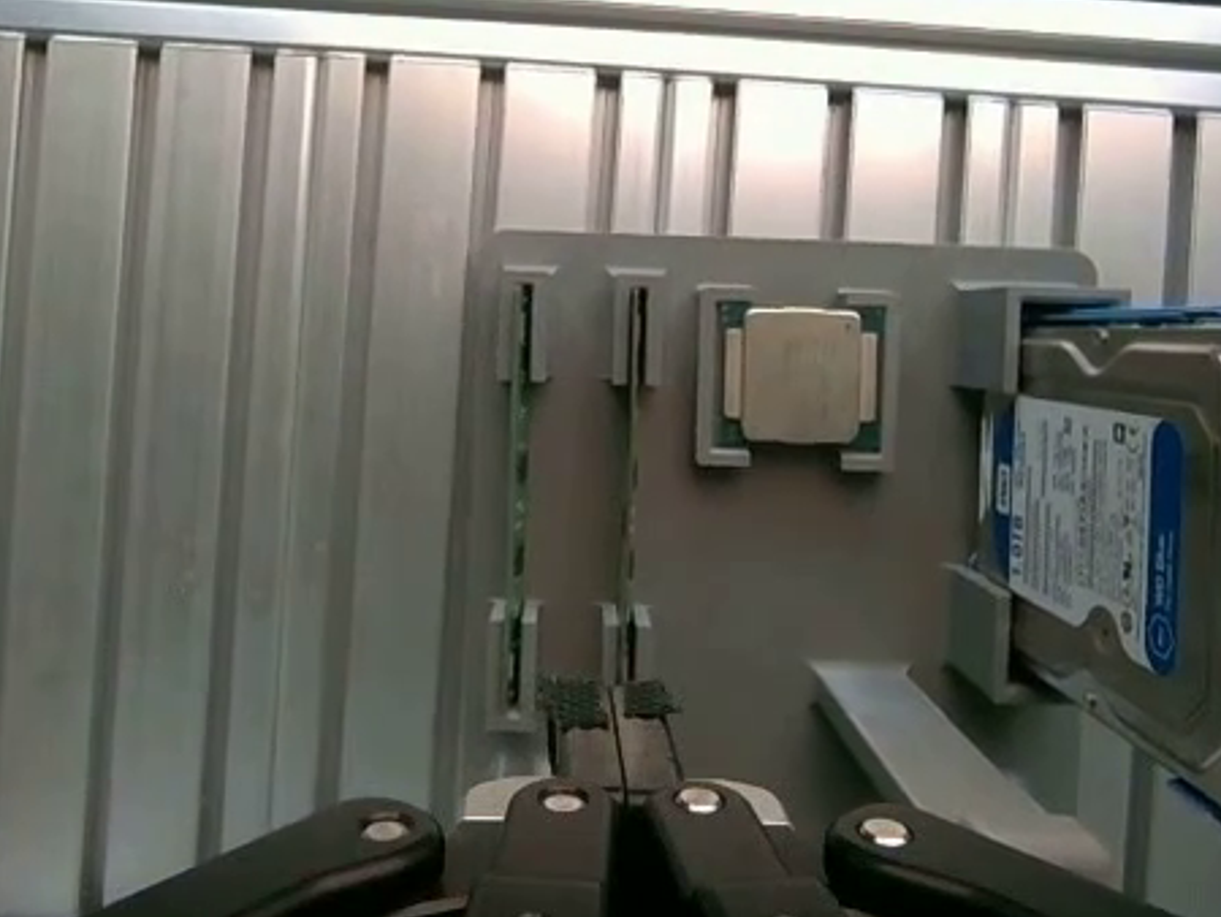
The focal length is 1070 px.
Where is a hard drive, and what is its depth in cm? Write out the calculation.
Pixel: (1192, 592)
Endpoints: (1174, 772), (1187, 327)
Apparent span = √((1187 - 1174)² + (772 - 327)²) = 445 px
True span ≈ 10.0 cm
Distance from the camera = focal length × true span / apparent span = 1070 × 10.0 / 445 = 24.0 cm
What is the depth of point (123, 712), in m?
0.364
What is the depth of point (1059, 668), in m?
0.292
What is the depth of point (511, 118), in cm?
36.7
